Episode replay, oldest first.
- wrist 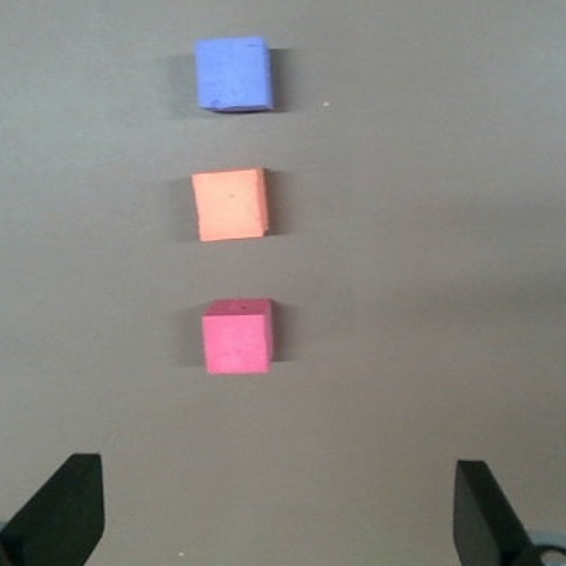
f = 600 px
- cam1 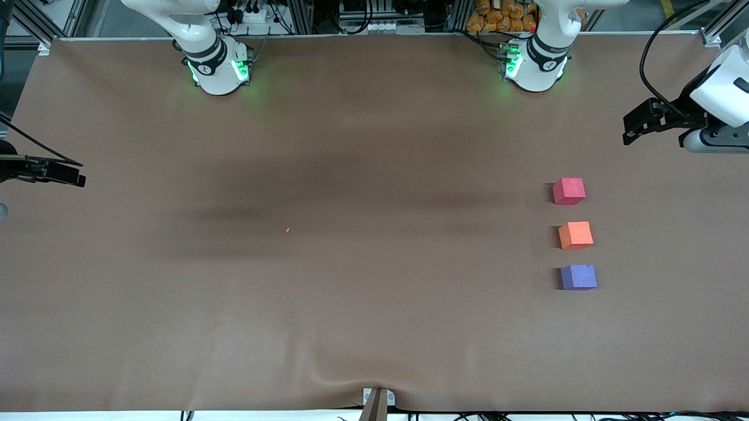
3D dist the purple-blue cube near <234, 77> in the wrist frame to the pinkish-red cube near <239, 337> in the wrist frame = 10 inches
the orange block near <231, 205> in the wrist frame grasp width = 3 inches
